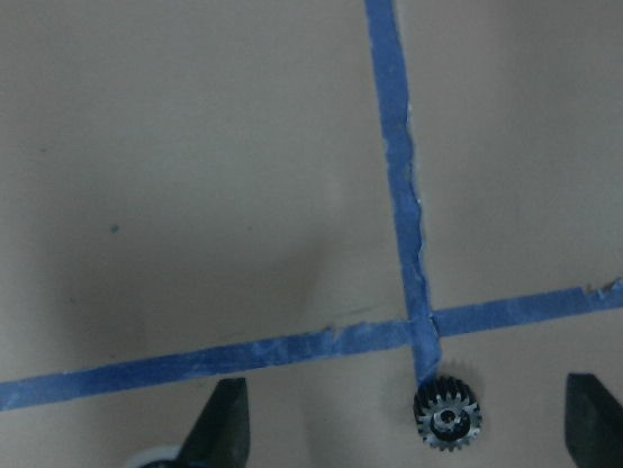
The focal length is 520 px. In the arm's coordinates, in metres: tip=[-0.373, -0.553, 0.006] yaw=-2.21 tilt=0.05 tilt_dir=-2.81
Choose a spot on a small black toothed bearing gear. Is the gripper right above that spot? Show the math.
Small black toothed bearing gear: at (448, 417)
Going straight down, the gripper lands at: (397, 360)
Offset right in the picture ≈ 0.016 m
Offset up in the picture ≈ -0.020 m
Picture right, in the arm's axes = (cos(yaw), sin(yaw)) = (cos(-2.21), sin(-2.21)) = (-0.597, -0.803)
Picture up, in the arm's axes = (-sin(yaw), cos(yaw)) = (0.803, -0.597)
Move = offset right · picture right + offset up · picture up = 0.016 · (-0.597, -0.803) + (-0.020) · (0.803, -0.597) = (-0.026, -0.001) m
Goal = tip + move = (-0.373, -0.553) + (-0.026, -0.001) = (-0.399, -0.554) m
Length of the move = √((-0.026)² + (-0.001)²) = 0.026 m
Lined up (within 0.02 m)? 0.026 ≥ 0.02, so no
